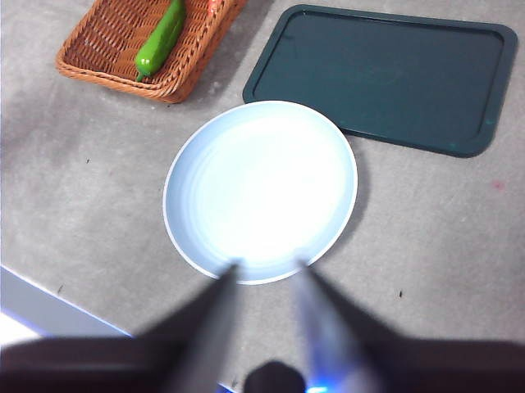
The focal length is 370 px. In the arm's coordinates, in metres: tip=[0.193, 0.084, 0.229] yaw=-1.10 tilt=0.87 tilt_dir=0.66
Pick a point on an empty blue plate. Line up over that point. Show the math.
Empty blue plate: pixel (261, 188)
Going straight down, the gripper lands at: (322, 348)
Gap right in the image ≈ -0.056 m
Gap up in the image ≈ 0.157 m
Image right, in the arm's axes = (cos(yaw), sin(yaw)) = (cos(-1.10), sin(-1.10)) = (0.454, -0.891)
Image up, in the arm's axes = (-sin(yaw), cos(yaw)) = (0.891, 0.454)
Move = gap right × image right + gap up × image up = -0.056 × (0.454, -0.891) + 0.157 × (0.891, 0.454) = (0.114, 0.121) m
Target = tip + move = (0.193, 0.084) + (0.114, 0.121) = (0.307, 0.205) m
Length of the move = √(0.114² + 0.121²) = 0.166 m
Lined up before moving (within 0.02 m)? 0.166 ≥ 0.02, so no
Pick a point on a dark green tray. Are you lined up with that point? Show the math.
Dark green tray: pixel (385, 74)
Going straight down, the gripper lands at: (322, 348)
Gap right in the image ≈ 0.085 m
Gap up in the image ≈ 0.278 m
Image right, in the arm's axes = (cos(yaw), sin(yaw)) = (cos(-1.10), sin(-1.10)) = (0.454, -0.891)
Image up, in the arm's axes = (-sin(yaw), cos(yaw)) = (0.891, 0.454)
Move = gap right × image right + gap up × image up = 0.085 × (0.454, -0.891) + 0.278 × (0.891, 0.454) = (0.286, 0.050) m
Target = tip + move = (0.193, 0.084) + (0.286, 0.050) = (0.479, 0.134) m
Length of the move = √(0.286² + 0.050²) = 0.290 m
Lined up (within 0.02 m)? 0.290 ≥ 0.02, so no
